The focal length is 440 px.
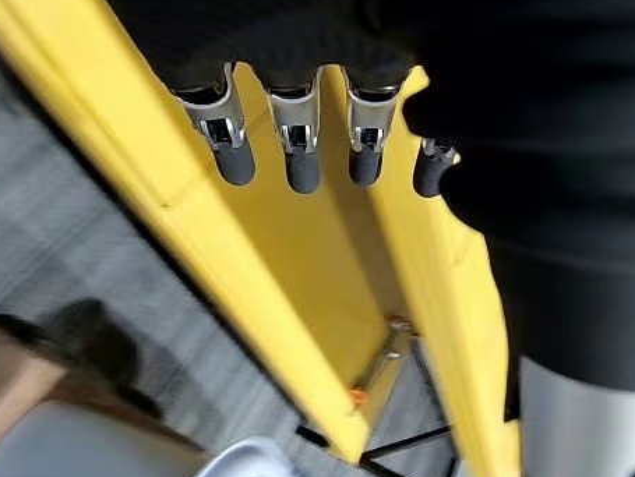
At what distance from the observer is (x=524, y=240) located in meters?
0.060

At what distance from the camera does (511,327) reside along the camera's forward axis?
0.238 ft

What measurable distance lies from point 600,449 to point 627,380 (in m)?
0.013

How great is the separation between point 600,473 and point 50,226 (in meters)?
0.659

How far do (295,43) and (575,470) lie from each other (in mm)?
86

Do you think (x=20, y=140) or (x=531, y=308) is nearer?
(x=531, y=308)

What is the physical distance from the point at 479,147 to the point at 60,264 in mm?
658

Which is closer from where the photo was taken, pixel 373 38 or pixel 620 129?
pixel 620 129

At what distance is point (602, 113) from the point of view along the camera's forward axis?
0.051m

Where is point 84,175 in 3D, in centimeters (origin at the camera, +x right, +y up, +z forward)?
(-31.8, 8.5, 61.8)

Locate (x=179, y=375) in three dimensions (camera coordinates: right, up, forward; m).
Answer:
(-0.249, -0.249, 0.777)

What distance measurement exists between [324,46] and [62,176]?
619 millimetres

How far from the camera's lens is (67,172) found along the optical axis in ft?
1.973

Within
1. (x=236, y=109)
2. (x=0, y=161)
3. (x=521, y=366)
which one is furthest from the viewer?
(x=0, y=161)

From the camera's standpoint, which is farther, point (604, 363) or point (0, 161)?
point (0, 161)

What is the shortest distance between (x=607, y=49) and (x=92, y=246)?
683 millimetres

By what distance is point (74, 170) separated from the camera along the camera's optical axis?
23.92 inches

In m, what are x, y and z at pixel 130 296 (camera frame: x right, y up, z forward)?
(-0.292, -0.092, 0.688)

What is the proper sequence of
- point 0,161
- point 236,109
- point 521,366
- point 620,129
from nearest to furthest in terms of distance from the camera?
point 620,129 → point 521,366 → point 236,109 → point 0,161

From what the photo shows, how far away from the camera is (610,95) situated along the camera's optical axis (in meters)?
0.050

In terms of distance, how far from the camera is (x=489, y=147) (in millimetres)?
61

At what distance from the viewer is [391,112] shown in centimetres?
15.4

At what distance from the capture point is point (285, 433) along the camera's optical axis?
1.050 meters
